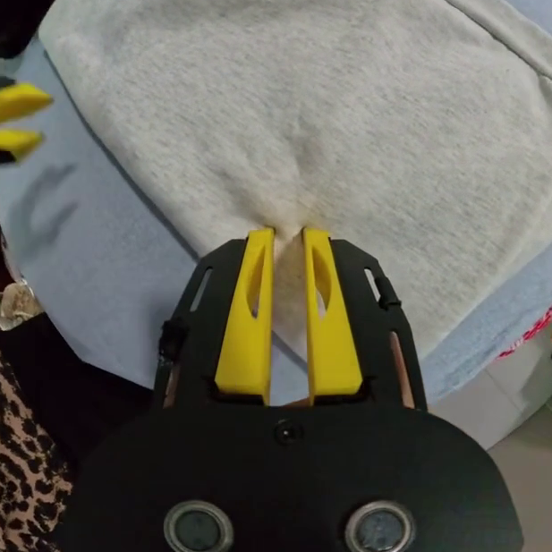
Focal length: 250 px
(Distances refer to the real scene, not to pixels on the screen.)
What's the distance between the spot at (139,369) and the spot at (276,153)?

about 11.9 inches

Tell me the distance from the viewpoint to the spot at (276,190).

about 6.4 inches

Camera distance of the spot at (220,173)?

about 6.5 inches

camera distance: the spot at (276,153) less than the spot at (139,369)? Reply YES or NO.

YES

